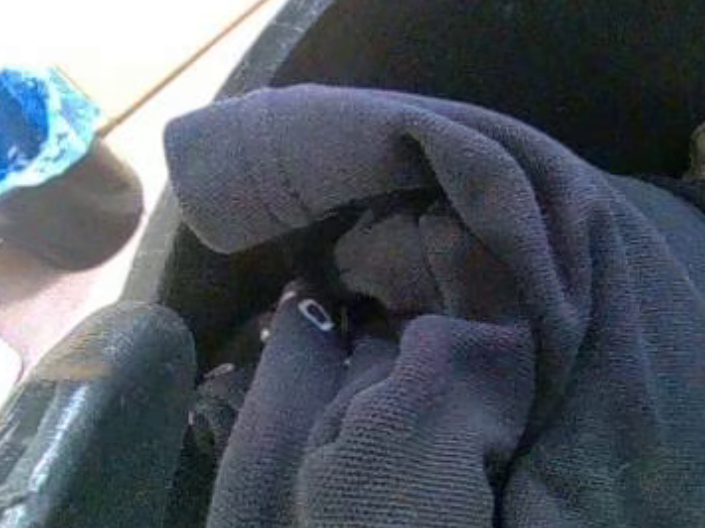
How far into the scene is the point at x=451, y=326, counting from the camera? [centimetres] 14.2
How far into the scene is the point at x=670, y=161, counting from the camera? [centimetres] 30.8
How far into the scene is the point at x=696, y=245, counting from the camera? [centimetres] 20.8
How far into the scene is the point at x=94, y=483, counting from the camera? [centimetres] 7.2
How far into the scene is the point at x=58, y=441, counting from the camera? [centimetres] 7.0
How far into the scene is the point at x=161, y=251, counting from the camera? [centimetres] 17.9
